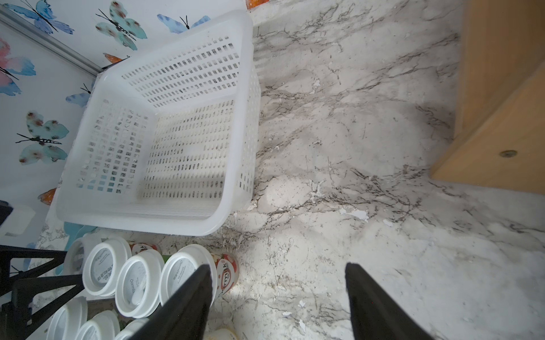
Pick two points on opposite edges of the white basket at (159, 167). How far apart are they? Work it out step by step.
Physical span ~ 26.3 cm
Opposite edges: (151, 231), (168, 43)
Apparent span = sqrt((168 - 151)**2 + (231 - 43)**2) = 189 px
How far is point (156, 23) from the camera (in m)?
0.488
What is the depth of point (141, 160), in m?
0.400
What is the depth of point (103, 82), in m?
0.357
